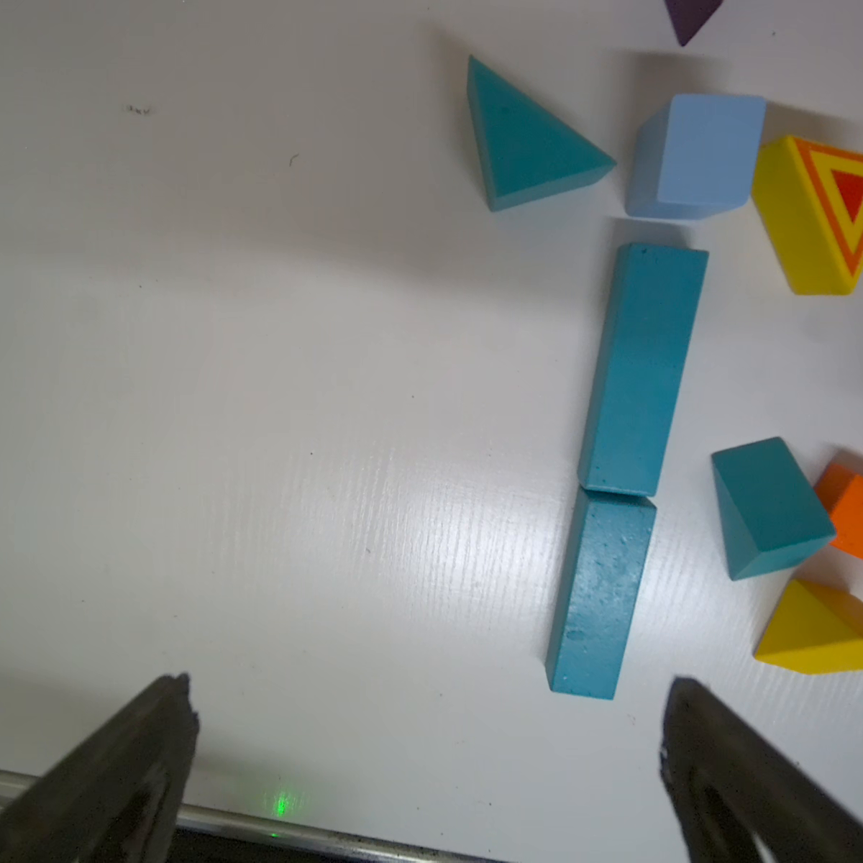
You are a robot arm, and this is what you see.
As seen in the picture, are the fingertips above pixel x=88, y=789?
Yes.
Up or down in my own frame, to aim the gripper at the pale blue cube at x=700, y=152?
Up.
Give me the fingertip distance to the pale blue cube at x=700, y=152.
6.7 in.
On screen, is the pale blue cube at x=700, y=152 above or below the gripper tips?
Above.
